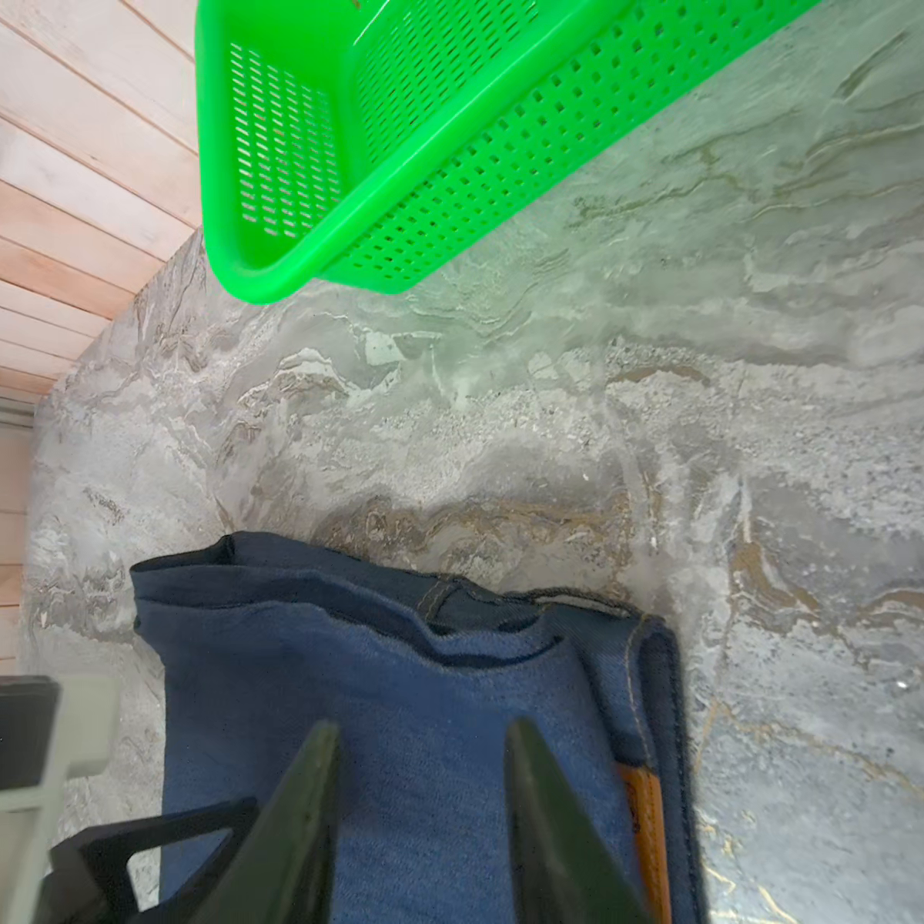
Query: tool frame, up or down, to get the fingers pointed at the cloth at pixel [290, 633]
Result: down
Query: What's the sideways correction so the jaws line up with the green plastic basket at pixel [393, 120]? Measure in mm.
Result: left by 11 mm
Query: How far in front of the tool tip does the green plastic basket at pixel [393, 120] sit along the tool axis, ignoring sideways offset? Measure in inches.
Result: about 12.8 in
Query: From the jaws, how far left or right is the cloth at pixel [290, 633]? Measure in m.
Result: left by 0.064 m
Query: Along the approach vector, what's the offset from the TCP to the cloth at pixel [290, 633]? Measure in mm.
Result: about 141 mm
